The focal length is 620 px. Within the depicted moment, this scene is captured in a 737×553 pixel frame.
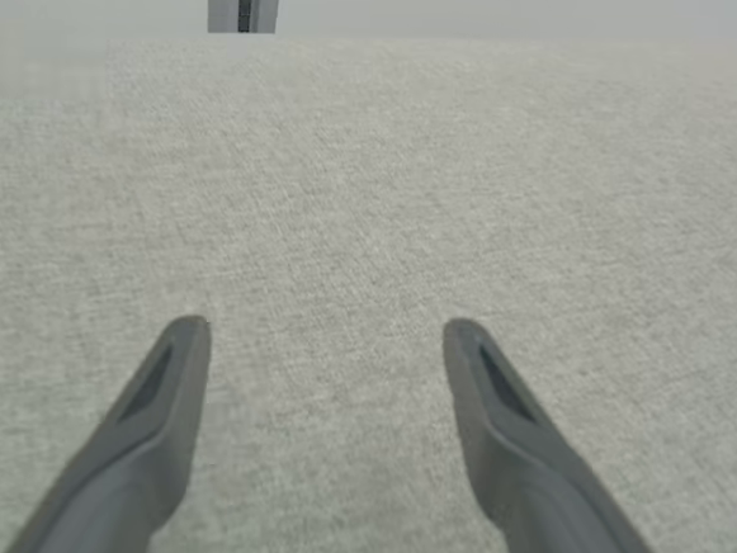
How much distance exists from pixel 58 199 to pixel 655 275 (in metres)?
0.175

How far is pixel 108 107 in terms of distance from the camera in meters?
0.209

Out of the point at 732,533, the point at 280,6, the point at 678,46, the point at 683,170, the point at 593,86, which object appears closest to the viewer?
the point at 732,533

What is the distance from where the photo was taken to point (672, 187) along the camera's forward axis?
234 millimetres

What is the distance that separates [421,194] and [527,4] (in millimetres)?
615

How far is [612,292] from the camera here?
181mm

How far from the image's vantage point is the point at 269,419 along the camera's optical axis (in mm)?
129

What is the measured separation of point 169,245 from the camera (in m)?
0.163

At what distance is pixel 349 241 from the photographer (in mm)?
176

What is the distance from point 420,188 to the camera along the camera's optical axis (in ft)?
0.664

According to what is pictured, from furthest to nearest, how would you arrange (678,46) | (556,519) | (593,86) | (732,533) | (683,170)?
(678,46), (593,86), (683,170), (732,533), (556,519)

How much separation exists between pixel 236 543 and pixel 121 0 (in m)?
0.559

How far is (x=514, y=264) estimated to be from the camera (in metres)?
0.182

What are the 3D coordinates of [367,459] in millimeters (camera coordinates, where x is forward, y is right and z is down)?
(127, 0, 38)

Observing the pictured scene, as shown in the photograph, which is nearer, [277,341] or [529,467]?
[529,467]

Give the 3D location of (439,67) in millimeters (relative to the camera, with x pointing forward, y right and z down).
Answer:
(279, 31, -92)

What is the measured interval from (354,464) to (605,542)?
0.067 meters

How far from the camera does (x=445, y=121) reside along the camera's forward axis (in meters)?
0.241

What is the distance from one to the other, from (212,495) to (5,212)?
0.328 ft

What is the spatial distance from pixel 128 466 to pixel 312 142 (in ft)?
0.509

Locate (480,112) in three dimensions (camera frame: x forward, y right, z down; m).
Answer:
(0.252, 0.044, -0.066)

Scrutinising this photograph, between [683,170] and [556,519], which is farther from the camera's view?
[683,170]

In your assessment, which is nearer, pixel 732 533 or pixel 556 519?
pixel 556 519
